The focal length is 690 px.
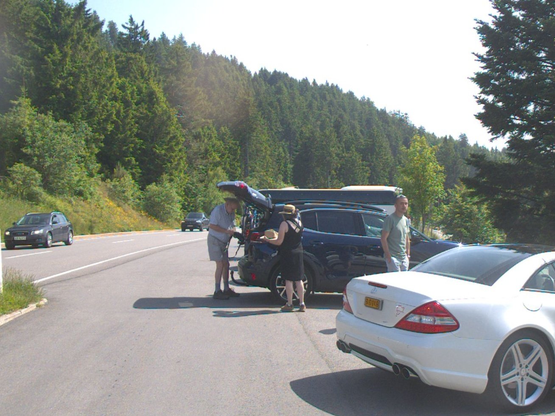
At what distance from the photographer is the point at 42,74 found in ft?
198

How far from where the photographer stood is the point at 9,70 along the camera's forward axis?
62.0m

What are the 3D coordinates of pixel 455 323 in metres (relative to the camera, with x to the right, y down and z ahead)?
(1.38, 0.86, 5.23)

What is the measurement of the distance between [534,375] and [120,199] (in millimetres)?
62540

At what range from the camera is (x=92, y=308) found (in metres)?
10.6

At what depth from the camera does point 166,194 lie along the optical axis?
7362 centimetres

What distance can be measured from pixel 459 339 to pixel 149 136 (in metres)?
77.6

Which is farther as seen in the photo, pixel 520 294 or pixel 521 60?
pixel 521 60

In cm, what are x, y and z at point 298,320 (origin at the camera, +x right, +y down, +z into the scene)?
(29, 152, 965)

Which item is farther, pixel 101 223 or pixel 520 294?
pixel 101 223

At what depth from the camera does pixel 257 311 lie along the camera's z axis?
10.5 meters

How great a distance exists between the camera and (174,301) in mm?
11529

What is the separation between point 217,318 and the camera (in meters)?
9.83

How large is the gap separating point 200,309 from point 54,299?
260 centimetres

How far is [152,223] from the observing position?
67.8 metres

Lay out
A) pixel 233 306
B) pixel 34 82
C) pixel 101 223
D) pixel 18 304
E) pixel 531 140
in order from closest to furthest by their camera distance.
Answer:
pixel 18 304 → pixel 233 306 → pixel 531 140 → pixel 101 223 → pixel 34 82

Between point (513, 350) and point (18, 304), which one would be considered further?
point (18, 304)

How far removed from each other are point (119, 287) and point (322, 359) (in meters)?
7.17

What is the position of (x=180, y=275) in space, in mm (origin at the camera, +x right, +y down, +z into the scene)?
(-2196, 1465, 15724)

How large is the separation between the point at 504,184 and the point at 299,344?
1370cm

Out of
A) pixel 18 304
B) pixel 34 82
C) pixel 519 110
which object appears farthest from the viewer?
pixel 34 82

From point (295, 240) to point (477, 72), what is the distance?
13270 mm

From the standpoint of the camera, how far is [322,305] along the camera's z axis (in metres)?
11.5
